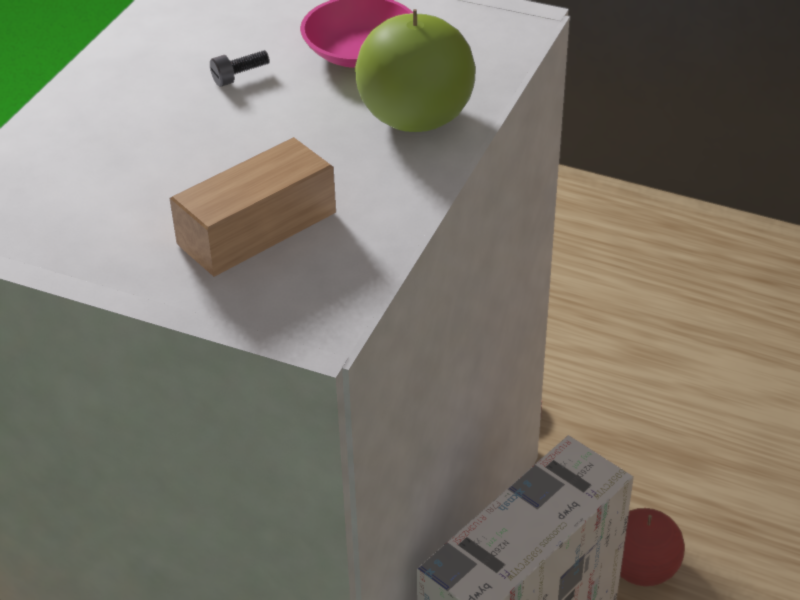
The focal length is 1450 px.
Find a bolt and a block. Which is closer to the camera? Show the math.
Bolt: pixel (238, 65), depth ≈ 92.7 cm
Block: pixel (253, 205), depth ≈ 78.5 cm
Comparison: 78.5 < 92.7
Closer to the camera: block
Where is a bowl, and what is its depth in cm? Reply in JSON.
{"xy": [346, 27], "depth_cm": 97.1}
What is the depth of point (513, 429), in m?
1.16
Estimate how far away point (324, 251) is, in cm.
81.0
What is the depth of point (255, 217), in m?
0.79
